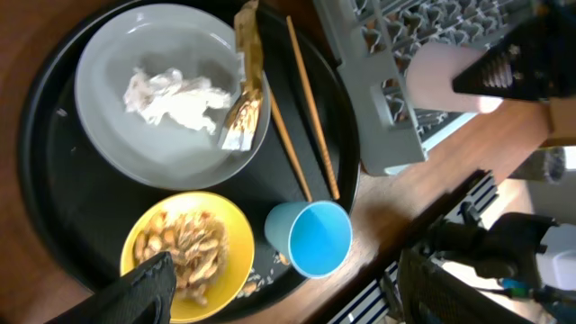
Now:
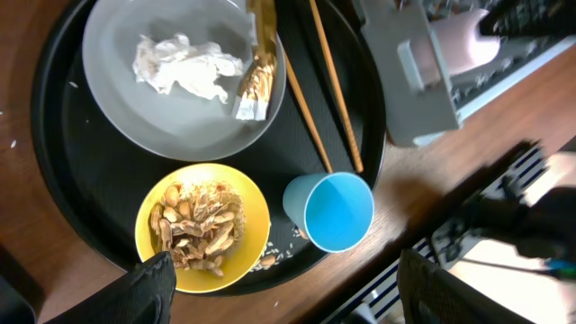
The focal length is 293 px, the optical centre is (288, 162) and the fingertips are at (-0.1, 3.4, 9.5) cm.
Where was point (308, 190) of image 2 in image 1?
[292, 219]
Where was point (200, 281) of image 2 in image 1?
[184, 310]
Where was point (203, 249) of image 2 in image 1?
[187, 278]
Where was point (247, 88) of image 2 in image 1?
[235, 121]
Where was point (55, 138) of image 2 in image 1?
[40, 165]
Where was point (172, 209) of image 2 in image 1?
[156, 237]
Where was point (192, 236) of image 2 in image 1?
[176, 264]
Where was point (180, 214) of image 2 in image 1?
[165, 243]
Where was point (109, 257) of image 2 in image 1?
[88, 286]
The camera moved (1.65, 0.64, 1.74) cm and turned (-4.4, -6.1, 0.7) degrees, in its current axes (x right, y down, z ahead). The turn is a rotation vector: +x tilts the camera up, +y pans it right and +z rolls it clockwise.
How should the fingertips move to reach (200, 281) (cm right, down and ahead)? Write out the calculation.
In image 1: (184, 310)
Lens distortion: small
With the camera's turn undone = (184, 310) rotated by (4.4, 6.1, -0.7) degrees = (222, 280)
Disparity in x = 222 - 200 = 22 px
Pixels from centre = 222 - 288 = -66 px
Depth = (focal length × move right - pixels from centre × move ahead) / disparity = (293 × 1.65 - (-66) × 1.74) / 22 = (483.45 - (-114.84)) / 22 = 598.29 / 22 = 27.2 cm
Right of the camera = (x - centre x) × depth / focal length = (200 - 288) × 27.2 / 293 = -8.2 cm
Down from the camera = (y - centre y) × depth / focal length = (281 - 162) × 27.2 / 293 = 11.0 cm
From the fingertips = (right, down, depth) - fingertips = (-8.2, 11.0, 27.2) - (-0.1, 3.4, 9.5) = (-8.1, 7.6, 17.7) cm
Is that point where the fingertips would close? no
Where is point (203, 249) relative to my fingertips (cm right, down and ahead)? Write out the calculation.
In image 1: (187, 278)
Lens distortion: small
With the camera's turn undone = (187, 278) rotated by (4.4, 6.1, -0.7) degrees = (224, 251)
Disparity in x = 224 - 203 = 21 px
Pixels from centre = 224 - 288 = -64 px
Depth = (focal length × move right - pixels from centre × move ahead) / disparity = (293 × 1.65 - (-64) × 1.74) / 21 = (483.45 - (-111.36)) / 21 = 594.81 / 21 = 28.3 cm
Right of the camera = (x - centre x) × depth / focal length = (203 - 288) × 28.3 / 293 = -8.2 cm
Down from the camera = (y - centre y) × depth / focal length = (249 - 162) × 28.3 / 293 = 8.4 cm
From the fingertips = (right, down, depth) - fingertips = (-8.2, 8.4, 28.3) - (-0.1, 3.4, 9.5) = (-8.1, 5.0, 18.8) cm
Is that point where the fingertips would close? no
